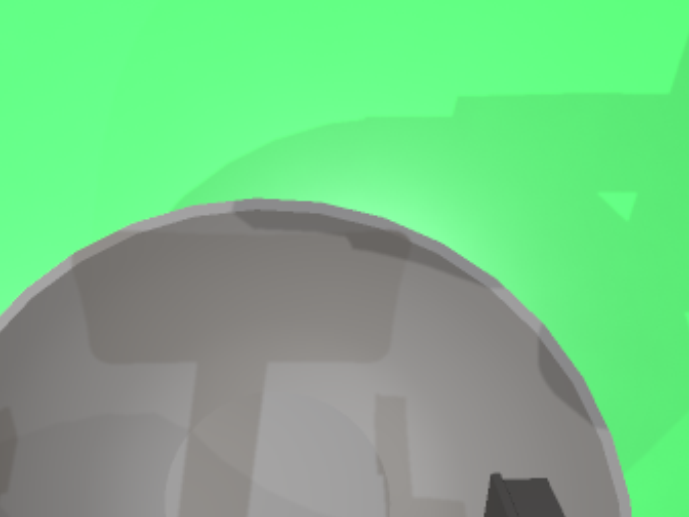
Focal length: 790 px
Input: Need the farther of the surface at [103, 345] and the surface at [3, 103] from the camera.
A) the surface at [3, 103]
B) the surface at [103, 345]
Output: A
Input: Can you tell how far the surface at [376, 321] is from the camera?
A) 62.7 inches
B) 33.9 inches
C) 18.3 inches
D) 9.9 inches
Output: D
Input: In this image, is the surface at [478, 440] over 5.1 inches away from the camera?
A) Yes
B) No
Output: A
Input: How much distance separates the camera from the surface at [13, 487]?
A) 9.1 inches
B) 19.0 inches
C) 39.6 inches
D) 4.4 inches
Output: A
